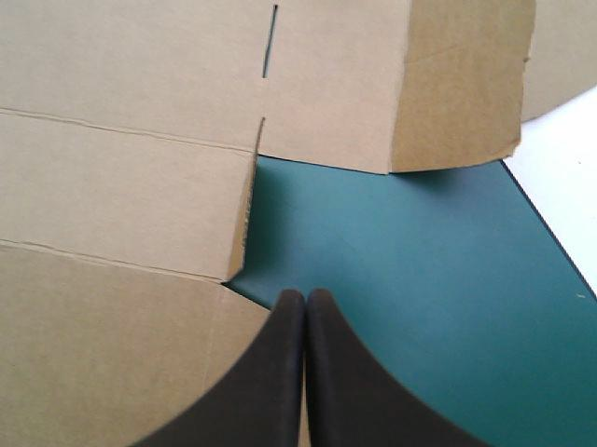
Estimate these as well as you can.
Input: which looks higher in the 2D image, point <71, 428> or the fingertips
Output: the fingertips
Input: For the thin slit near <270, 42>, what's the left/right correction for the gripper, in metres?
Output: 0.024 metres left
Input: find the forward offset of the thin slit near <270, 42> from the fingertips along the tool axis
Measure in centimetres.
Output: 28.4 centimetres
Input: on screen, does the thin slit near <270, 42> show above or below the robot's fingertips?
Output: above
